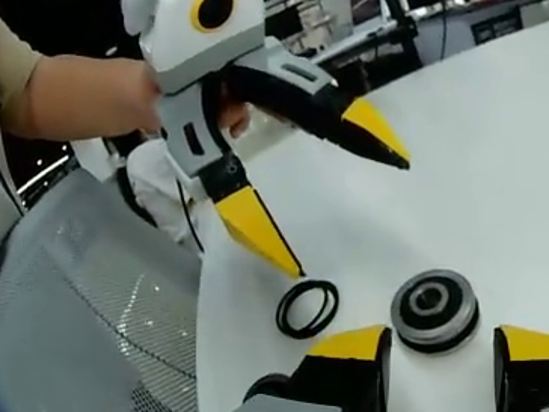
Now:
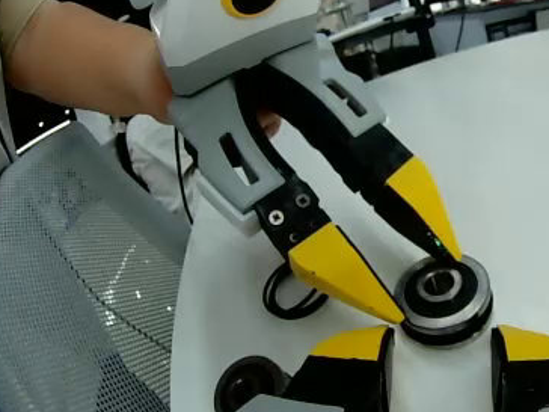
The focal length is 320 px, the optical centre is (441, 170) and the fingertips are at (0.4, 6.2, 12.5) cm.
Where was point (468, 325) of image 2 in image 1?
[457, 334]
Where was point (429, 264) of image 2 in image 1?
[419, 282]
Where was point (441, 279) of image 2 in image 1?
[430, 295]
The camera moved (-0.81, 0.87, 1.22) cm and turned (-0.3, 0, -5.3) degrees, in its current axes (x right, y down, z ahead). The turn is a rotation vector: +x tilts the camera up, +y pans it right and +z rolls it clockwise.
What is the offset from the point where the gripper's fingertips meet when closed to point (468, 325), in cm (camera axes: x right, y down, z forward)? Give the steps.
In image 1: (457, 334)
Lens distortion: too large to triangulate
Estimated depth ≈ 11.8 cm
Right of the camera ≈ 1.1 cm
Down from the camera ≈ 6.2 cm
From the fingertips = (right, down, depth) - fingertips = (1.1, 6.2, 11.8) - (0.4, 6.2, 12.5) = (0.7, 0.0, -0.7) cm
Between the fingers? yes
